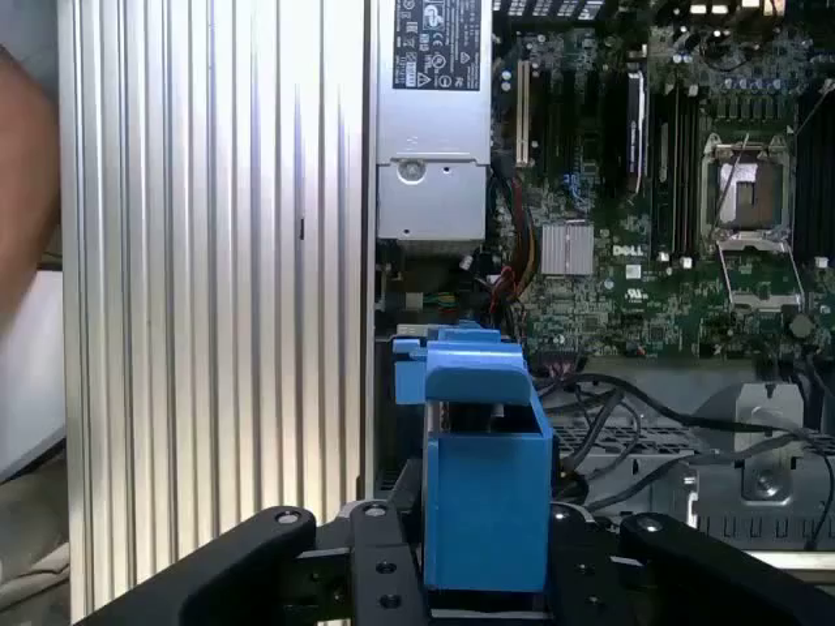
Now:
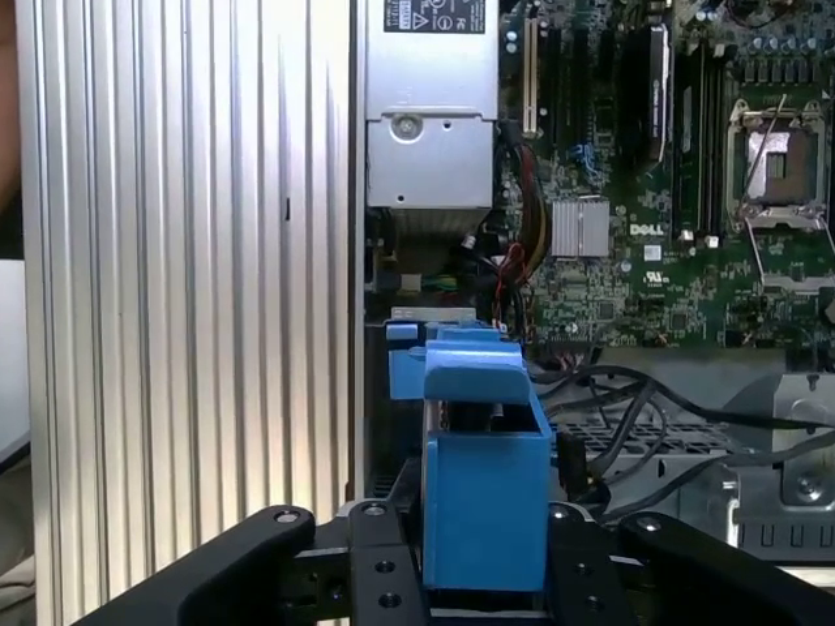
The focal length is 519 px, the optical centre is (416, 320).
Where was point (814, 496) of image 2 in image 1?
[771, 492]
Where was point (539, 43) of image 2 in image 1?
[531, 82]
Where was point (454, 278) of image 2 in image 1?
[453, 295]
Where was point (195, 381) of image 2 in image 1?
[216, 386]
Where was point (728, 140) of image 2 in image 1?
[702, 170]
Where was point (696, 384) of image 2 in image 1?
[673, 391]
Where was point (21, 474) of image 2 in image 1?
[57, 467]
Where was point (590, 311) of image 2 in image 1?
[576, 324]
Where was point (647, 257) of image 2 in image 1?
[628, 275]
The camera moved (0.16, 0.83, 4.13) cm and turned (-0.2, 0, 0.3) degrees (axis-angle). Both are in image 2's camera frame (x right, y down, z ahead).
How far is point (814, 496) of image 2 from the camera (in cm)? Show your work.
Match in image 1: (771, 492)
Lens distortion: small
Without the rotation = (771, 492) rotated by (0.2, 0, -0.3) degrees = (771, 488)
Shift in x = 771 − 814 = -43 px
Pixels from centre = 771 − 416 = 355 px
Depth = (focal length × move right − pixels from centre × move ahead) ÷ shift = (519 × 0.16 − 355 × 4.13) ÷ (-43) = (83.04 − 1466.15) ÷ (-43) = -1383.11 ÷ (-43) = 32.2 cm
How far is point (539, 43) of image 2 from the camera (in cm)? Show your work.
Match in image 1: (531, 82)
Lens distortion: small
Without the rotation = (531, 82) rotated by (0.2, 0, -0.3) degrees = (530, 79)
Shift in y = 79 − 43 = 36 px
Pixels from centre = 79 − 320 = -241 px
Depth = (focal length × move down − pixels from centre × move ahead) ÷ shift = (519 × 0.83 − (-241) × 4.13) ÷ 36 = (430.77 − (-995.33)) ÷ 36 = 1426.1 ÷ 36 = 39.6 cm
